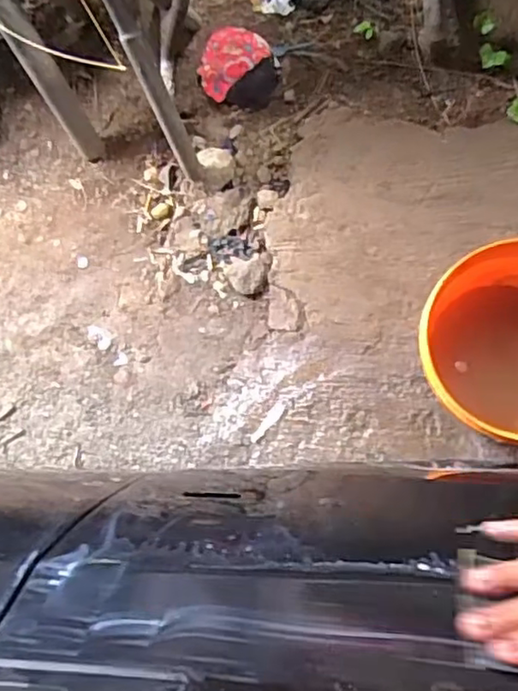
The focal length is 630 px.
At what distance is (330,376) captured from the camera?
127.8 centimetres

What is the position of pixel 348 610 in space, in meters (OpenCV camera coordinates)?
(0.054, 0.156, 0.383)

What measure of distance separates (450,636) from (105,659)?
0.636 ft

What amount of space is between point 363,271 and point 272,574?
3.138 ft

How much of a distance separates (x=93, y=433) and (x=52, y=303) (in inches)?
13.04

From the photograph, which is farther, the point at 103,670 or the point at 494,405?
the point at 494,405

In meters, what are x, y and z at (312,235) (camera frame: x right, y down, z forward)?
(0.115, -0.239, 1.319)

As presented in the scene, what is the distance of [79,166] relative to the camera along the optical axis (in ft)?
4.980

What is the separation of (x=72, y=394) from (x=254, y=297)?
0.458 meters

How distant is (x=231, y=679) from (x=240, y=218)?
3.814 feet

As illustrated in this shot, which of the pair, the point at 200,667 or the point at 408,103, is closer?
the point at 200,667

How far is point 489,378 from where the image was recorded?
1114mm

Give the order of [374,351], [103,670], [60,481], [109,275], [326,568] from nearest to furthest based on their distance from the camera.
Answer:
[103,670]
[326,568]
[60,481]
[374,351]
[109,275]

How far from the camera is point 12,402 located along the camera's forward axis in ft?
4.769

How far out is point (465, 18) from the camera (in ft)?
4.238

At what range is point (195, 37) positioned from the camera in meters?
1.433

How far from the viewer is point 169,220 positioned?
1.471m

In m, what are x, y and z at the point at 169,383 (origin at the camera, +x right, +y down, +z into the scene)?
(-0.189, 0.075, 1.361)

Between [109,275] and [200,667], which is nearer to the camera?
[200,667]

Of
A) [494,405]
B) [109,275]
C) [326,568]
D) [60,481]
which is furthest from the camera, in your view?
[109,275]

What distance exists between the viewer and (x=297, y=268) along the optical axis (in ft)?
4.313

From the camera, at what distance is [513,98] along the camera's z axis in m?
1.269

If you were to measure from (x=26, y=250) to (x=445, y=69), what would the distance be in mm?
1053
